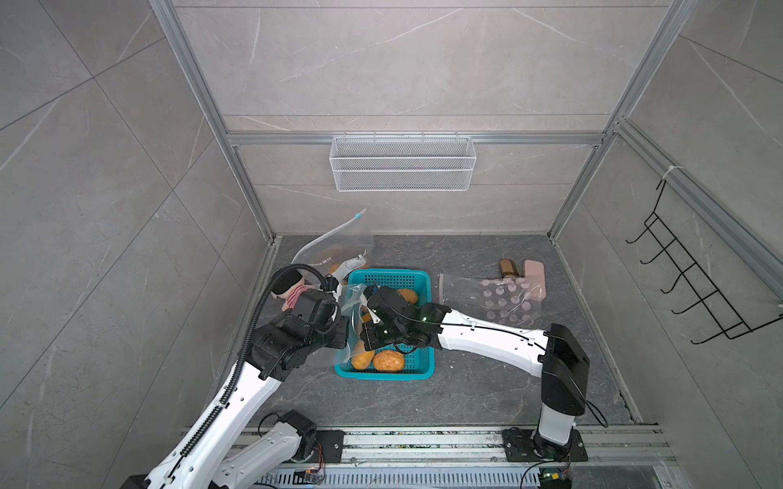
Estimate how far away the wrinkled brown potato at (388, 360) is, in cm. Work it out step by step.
Endpoints: (372, 360), (404, 360)
Physical span ≈ 9.3 cm
Span in the image = 404 − 372 = 32 px
Focal length ≈ 300 px
Distance from the camera = focal length × physical span ÷ span in the image = 300 × 9.3 ÷ 32 = 87.2 cm
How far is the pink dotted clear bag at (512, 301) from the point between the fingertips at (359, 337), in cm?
50.2
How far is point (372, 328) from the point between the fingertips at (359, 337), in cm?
10.3
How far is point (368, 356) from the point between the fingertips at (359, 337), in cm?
11.0
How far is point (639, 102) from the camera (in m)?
0.848
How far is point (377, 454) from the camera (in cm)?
74.3
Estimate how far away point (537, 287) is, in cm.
92.4
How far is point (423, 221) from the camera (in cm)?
120.1
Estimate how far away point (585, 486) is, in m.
0.703
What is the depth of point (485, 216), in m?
1.213
